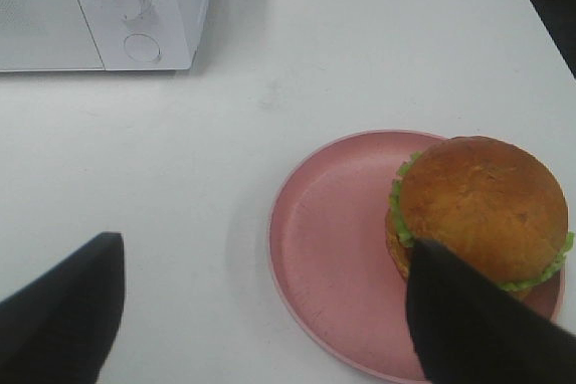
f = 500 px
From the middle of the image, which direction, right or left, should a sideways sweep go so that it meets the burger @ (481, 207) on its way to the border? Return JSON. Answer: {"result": "right"}
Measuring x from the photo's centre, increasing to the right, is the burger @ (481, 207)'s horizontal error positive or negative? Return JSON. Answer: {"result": "positive"}
